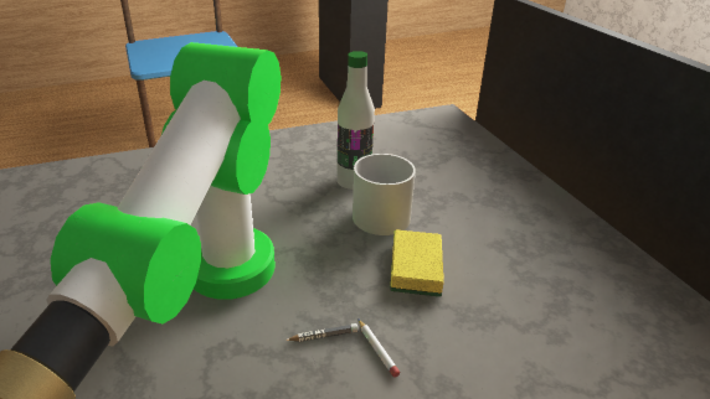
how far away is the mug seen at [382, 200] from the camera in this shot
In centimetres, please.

78.2

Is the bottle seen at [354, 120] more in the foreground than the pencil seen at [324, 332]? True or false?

False.

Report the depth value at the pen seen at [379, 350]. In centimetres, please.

62.9

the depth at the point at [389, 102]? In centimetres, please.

278.4

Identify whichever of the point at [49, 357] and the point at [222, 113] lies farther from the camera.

point at [222, 113]

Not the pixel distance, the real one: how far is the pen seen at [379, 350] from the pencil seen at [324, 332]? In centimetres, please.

6.7

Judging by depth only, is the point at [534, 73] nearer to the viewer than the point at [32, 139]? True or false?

True.

